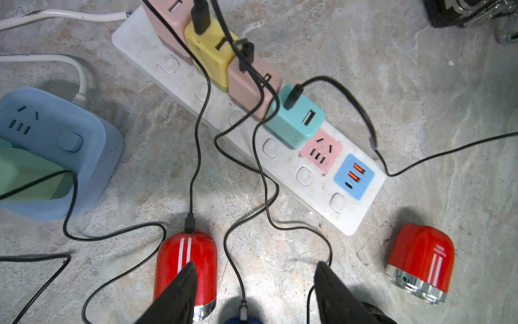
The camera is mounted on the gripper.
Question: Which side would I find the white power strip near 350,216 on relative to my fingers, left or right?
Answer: Right.

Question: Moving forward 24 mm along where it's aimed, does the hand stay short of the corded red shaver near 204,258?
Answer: Yes.

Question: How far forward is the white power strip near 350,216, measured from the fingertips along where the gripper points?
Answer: 78 mm.

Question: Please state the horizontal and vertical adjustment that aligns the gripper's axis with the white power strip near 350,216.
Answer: Right by 95 mm, then down by 37 mm.

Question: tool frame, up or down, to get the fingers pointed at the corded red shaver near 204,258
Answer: Down.

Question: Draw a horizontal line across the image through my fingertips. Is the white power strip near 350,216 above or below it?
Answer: Above.

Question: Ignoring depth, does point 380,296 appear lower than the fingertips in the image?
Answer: Yes.

